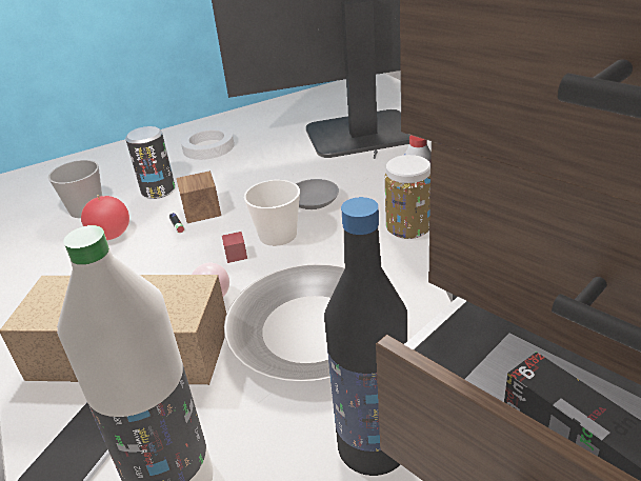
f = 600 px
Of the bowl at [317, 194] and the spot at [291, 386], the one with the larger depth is the bowl at [317, 194].
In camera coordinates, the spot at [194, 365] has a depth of 725mm.
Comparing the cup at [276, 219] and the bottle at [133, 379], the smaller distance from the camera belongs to the bottle.
